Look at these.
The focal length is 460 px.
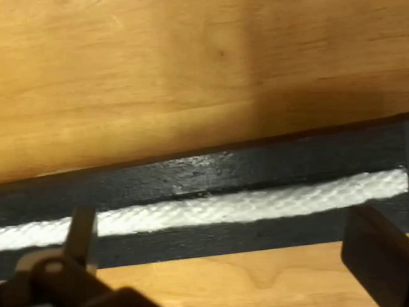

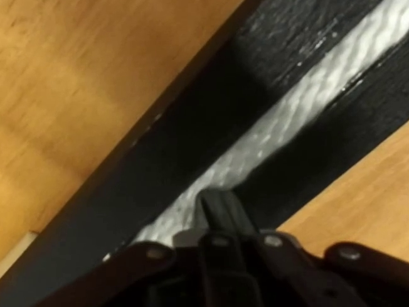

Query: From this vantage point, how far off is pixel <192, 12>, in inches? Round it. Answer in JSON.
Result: {"estimate_in": 8}
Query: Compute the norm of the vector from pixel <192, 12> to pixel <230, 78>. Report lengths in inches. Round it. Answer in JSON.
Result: {"estimate_in": 2}
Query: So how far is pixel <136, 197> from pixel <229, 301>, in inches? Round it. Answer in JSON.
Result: {"estimate_in": 3}
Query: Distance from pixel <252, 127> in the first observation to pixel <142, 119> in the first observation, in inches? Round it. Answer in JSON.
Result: {"estimate_in": 3}
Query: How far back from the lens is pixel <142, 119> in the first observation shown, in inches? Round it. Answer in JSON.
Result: {"estimate_in": 13}
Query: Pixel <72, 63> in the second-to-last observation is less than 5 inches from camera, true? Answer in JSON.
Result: {"estimate": false}
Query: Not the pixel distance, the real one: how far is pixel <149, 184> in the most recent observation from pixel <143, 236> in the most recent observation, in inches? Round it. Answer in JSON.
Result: {"estimate_in": 1}
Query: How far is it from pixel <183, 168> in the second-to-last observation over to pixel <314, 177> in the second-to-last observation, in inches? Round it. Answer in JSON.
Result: {"estimate_in": 3}
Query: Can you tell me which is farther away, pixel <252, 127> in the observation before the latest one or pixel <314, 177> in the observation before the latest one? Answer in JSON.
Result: {"estimate": "pixel <252, 127> in the observation before the latest one"}
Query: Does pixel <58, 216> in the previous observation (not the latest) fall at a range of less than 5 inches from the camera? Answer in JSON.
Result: {"estimate": false}
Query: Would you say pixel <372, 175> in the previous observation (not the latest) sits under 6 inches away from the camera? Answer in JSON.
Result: {"estimate": false}
